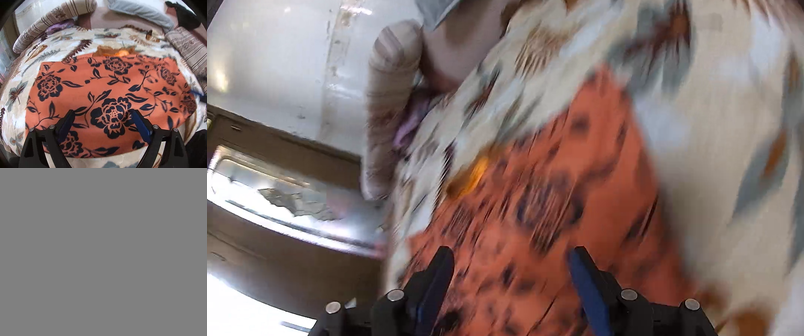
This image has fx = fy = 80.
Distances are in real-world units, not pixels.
What distance is there between the spot at pixel (44, 46) and the spot at pixel (111, 53)? No need to be exact. Reply in plain English.
About 39 cm, straight-line.
Estimate the distance between the camera and the spot at pixel (46, 81). No need to be exact. Reply in plain English.
The depth is 16 cm.
Report the depth value at the spot at pixel (44, 46). No need to be exact. Reply in plain English.
Looks like 31 cm.
Which object, the spot at pixel (72, 53) or the spot at pixel (124, 111), has more distance to the camera? Reply in plain English.
Looks like the spot at pixel (72, 53).
Between the spot at pixel (111, 53) and the spot at pixel (95, 21), which is nearer the lens? Reply in plain English.
The spot at pixel (111, 53), it seems.
